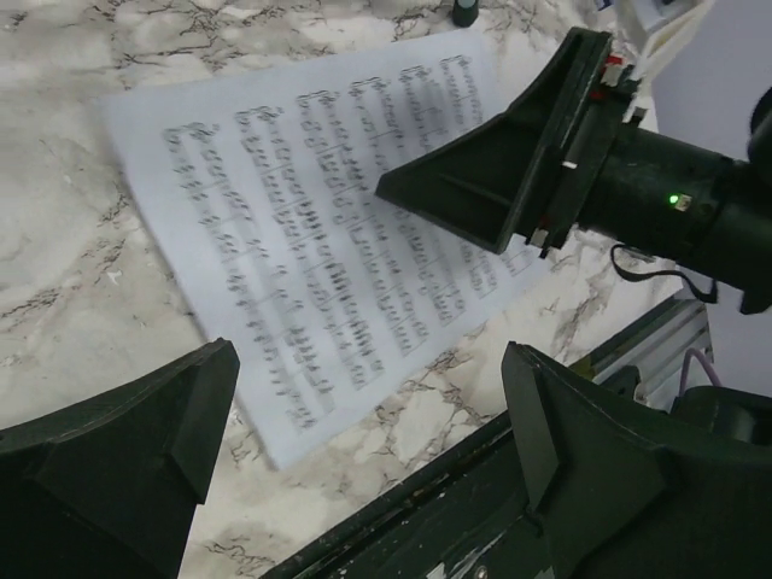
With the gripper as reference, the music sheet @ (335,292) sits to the left.
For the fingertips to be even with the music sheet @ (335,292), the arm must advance 10.6 cm.
